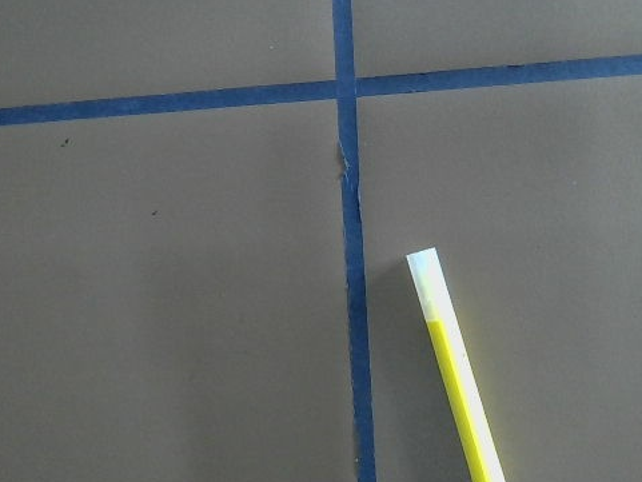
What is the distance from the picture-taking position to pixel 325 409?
0.334 metres

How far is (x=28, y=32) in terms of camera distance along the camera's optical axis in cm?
35.5

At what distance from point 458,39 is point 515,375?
0.587 feet

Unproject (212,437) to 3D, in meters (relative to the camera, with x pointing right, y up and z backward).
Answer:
(-0.059, -0.107, -0.343)

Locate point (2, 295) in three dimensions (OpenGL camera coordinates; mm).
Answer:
(-180, -31, -360)

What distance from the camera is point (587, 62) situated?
310mm

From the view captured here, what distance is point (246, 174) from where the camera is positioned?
338 mm

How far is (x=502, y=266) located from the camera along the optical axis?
0.318 m

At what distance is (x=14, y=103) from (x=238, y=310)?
0.173m

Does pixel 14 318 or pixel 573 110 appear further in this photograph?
pixel 14 318

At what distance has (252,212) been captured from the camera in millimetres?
338

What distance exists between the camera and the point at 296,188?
1.095 feet

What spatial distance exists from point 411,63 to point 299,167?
0.081 meters

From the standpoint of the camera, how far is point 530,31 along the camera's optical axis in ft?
1.030

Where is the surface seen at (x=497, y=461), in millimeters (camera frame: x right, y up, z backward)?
(91, -113, -315)

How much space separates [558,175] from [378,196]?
94 millimetres

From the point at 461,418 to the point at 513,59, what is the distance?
18.8 centimetres

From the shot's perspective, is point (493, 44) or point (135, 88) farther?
point (135, 88)

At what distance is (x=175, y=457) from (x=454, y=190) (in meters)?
0.211

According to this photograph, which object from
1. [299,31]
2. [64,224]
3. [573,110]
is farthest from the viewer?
[64,224]

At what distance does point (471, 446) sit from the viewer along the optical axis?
313mm

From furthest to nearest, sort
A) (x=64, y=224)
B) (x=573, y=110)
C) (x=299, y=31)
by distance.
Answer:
(x=64, y=224), (x=299, y=31), (x=573, y=110)

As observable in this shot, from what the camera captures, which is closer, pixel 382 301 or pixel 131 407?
pixel 382 301
